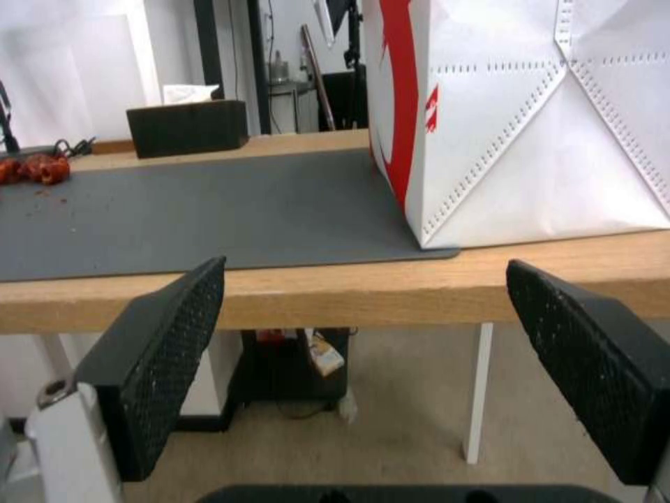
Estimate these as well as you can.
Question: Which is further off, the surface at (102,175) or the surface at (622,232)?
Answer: Between the surface at (102,175) and the surface at (622,232), the greater distance from the camera belongs to the surface at (102,175).

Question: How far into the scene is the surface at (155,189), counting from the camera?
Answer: The surface at (155,189) appears at a camera distance of 482 millimetres.

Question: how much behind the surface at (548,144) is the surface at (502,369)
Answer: The extra depth of the surface at (502,369) over the surface at (548,144) is 1088 millimetres.

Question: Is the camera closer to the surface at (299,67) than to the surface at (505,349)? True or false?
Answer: False

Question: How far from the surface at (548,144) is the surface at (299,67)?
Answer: The estimated distance from the surface at (548,144) to the surface at (299,67) is 2650 millimetres.

